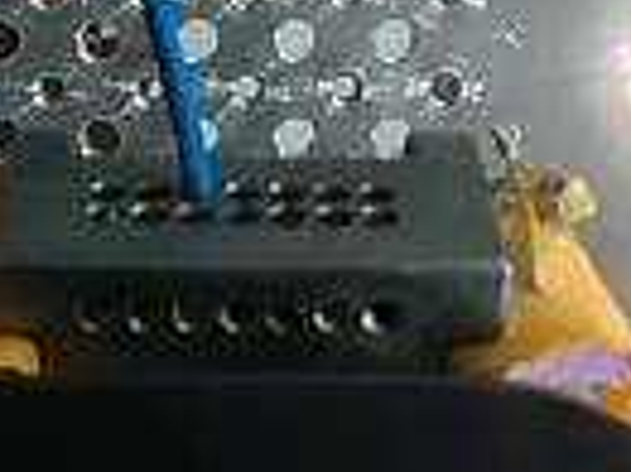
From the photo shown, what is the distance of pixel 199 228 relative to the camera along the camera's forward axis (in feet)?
0.391

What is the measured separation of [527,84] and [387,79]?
29 millimetres

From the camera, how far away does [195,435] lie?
0.085 m

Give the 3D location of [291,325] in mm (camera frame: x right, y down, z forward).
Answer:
(-2, 7, 117)

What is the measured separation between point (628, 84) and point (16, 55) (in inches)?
4.93

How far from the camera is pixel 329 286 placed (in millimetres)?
115

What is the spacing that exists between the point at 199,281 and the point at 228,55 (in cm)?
18.1

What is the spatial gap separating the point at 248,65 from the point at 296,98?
1.2cm

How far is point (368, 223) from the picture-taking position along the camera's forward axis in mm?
121

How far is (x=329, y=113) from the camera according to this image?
29.5 cm

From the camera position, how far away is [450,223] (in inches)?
4.72

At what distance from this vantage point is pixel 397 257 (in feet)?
0.380

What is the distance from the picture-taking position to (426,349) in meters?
0.119

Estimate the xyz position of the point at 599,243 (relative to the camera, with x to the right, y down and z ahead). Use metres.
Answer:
(0.059, 0.001, 0.304)

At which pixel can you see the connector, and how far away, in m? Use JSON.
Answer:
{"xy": [228, 238], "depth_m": 0.118}
